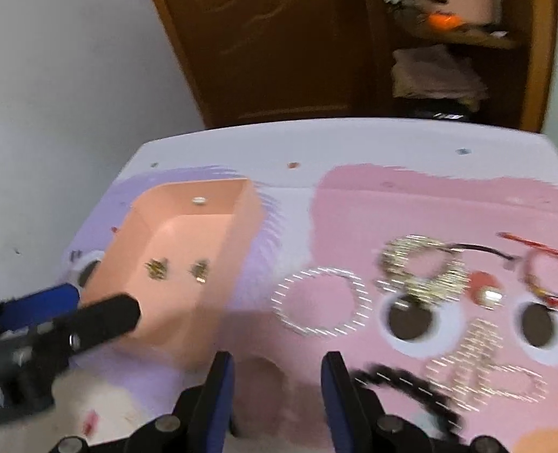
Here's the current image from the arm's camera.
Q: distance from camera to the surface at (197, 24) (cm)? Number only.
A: 123.6
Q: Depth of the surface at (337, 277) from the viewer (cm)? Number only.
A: 27.0
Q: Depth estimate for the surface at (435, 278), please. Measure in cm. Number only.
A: 24.4
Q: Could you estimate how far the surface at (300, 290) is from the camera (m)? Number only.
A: 0.270
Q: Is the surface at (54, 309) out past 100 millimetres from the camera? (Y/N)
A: Y
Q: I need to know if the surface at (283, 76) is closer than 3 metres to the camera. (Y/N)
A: Y
